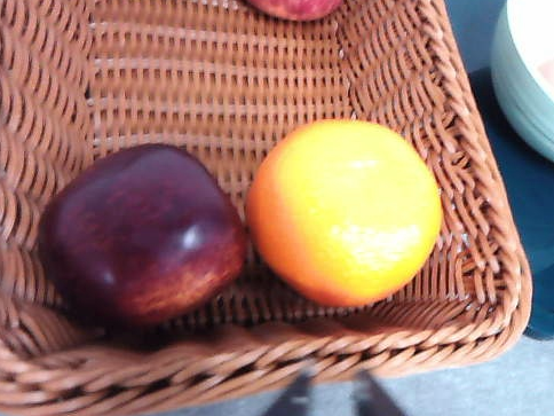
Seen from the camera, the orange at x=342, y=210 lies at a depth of 184 millimetres.
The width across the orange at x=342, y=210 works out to 72 millimetres.
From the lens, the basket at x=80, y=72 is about 232 millimetres away.
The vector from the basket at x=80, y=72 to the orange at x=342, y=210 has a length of 142 millimetres.
